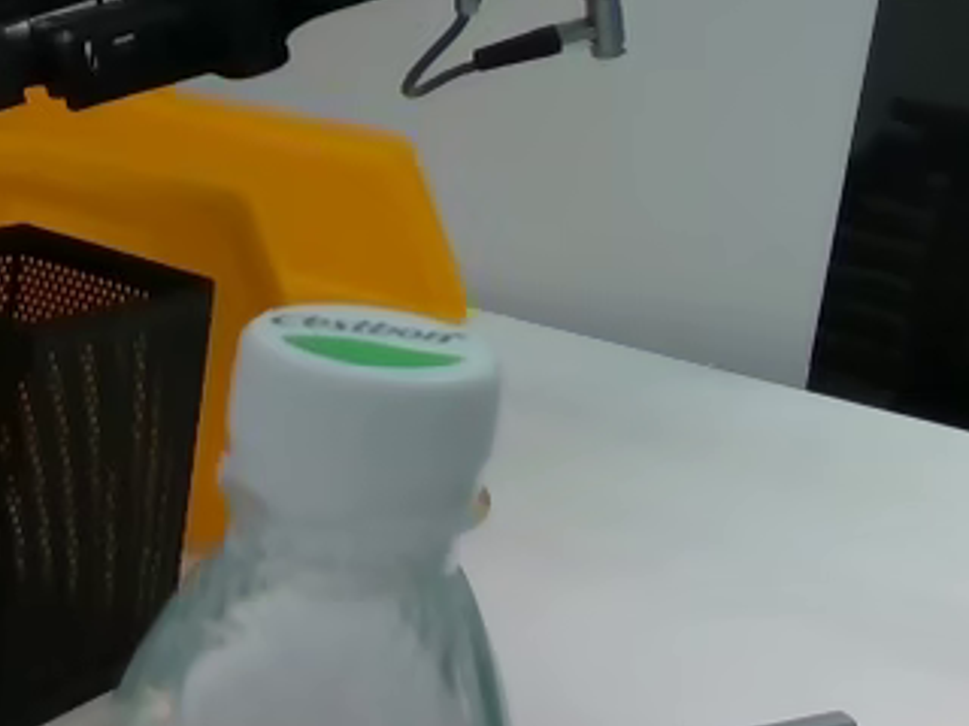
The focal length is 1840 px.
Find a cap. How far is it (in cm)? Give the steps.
Pixel: (364, 409)
Endpoints: (230, 408), (493, 419)
Size in pixels = √((493 − 230)² + (419 − 408)²) = 263 px
True size ≈ 3.0 cm
Depth = focal length × true size / size in pixels = 1840 × 3.0 / 263 = 21.0 cm
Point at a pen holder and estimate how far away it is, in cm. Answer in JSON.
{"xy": [7, 394], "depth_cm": 44.0}
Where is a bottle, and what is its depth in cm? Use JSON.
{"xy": [310, 700], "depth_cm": 20.1}
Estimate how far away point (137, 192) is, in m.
0.572
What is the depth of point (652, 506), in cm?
69.2
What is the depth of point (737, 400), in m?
0.842
